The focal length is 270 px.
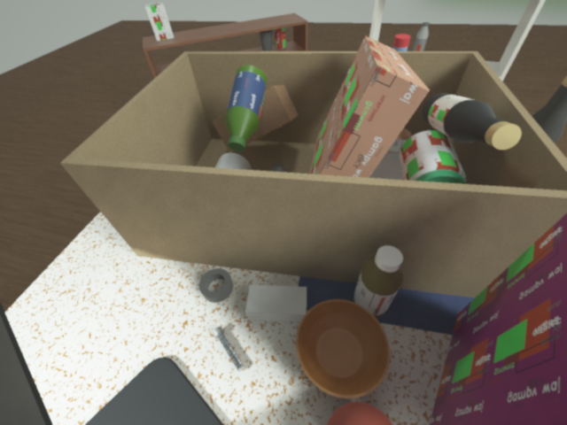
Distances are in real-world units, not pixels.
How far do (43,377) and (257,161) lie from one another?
541mm

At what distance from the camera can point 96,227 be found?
57.0cm

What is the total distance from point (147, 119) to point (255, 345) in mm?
427

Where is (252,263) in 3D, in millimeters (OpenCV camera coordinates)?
(-53, 86, 462)

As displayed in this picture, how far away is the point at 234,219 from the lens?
1.240 feet

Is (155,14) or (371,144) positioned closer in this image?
(371,144)

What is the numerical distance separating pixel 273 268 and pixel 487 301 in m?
0.295

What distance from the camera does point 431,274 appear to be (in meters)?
0.400

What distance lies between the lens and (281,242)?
0.401 meters

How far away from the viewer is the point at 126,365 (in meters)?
0.390

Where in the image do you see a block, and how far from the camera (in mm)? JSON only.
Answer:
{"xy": [276, 303], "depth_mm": 408}

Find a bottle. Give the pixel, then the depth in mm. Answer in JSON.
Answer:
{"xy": [244, 105], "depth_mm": 478}

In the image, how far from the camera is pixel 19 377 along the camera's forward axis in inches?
9.31

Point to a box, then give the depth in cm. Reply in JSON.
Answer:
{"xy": [369, 112], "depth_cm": 30.5}

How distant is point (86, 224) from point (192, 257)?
1.528 meters

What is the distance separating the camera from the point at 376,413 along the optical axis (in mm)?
286

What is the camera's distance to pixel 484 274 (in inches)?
14.90

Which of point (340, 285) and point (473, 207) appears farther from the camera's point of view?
point (340, 285)

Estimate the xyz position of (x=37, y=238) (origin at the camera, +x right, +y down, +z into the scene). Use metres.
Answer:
(-1.416, 0.151, 1.571)

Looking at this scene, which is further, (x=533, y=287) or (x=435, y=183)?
(x=435, y=183)
